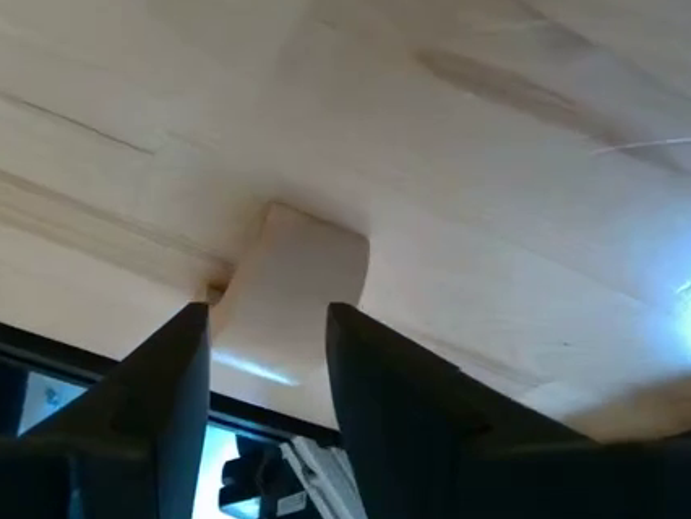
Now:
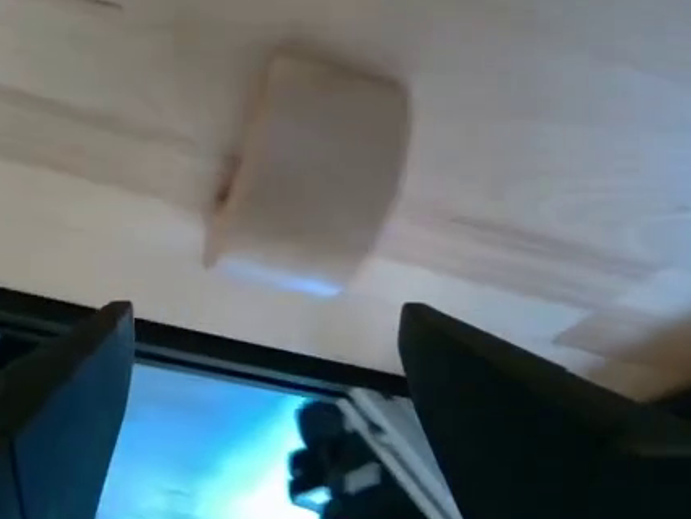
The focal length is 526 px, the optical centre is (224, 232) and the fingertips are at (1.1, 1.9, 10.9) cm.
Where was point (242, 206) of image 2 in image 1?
[240, 298]
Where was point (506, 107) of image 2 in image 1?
[443, 262]
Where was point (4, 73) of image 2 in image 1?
[31, 172]
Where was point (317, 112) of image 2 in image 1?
[300, 250]
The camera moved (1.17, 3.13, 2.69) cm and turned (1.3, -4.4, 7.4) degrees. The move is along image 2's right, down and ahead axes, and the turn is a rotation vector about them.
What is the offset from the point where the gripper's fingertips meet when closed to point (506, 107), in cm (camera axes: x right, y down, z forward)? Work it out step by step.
Match in image 1: (443, 262)
Lens distortion: small
Corrected for the turn = (443, 262) rotated by (-1.3, 4.4, -7.4) degrees = (495, 243)
Disparity in y = 243 - 107 = 136 px
Pixels from centre = 243 - 232 = 11 px
Depth = (focal length * move down - pixels from centre * move ahead) / disparity = (526 * 3.13 - 11 * 2.69) / 136 = (1646.38 - 29.59) / 136 = 1616.79 / 136 = 11.9 cm
Right of the camera = (x - centre x) * depth / focal length = (506 - 224) * 11.9 / 526 = 6.4 cm
Down from the camera = (y - centre y) * depth / focal length = (107 - 232) * 11.9 / 526 = -2.8 cm
From the fingertips = (right, down, depth) - fingertips = (6.4, -2.8, 11.9) - (1.1, 1.9, 10.9) = (5.3, -4.7, 1.0) cm
If I closed now, would that point be between the fingertips? no
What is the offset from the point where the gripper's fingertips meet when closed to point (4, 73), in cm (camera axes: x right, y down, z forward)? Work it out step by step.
Match in image 1: (31, 172)
Lens distortion: small
Corrected for the turn = (31, 172) rotated by (-1.3, 4.4, -7.4) degrees = (71, 207)
Disparity in y = 207 - 73 = 134 px
Pixels from centre = 207 - 232 = -25 px
Depth = (focal length * move down - pixels from centre * move ahead) / disparity = (526 * 3.13 - (-25) * 2.69) / 134 = (1646.38 - (-67.25)) / 134 = 1713.63 / 134 = 12.8 cm
Right of the camera = (x - centre x) * depth / focal length = (4 - 224) * 12.8 / 526 = -5.4 cm
Down from the camera = (y - centre y) * depth / focal length = (73 - 232) * 12.8 / 526 = -3.9 cm
From the fingertips = (right, down, depth) - fingertips = (-5.4, -3.9, 12.8) - (1.1, 1.9, 10.9) = (-6.5, -5.8, 1.9) cm
If I closed now, would that point be between the fingertips? no
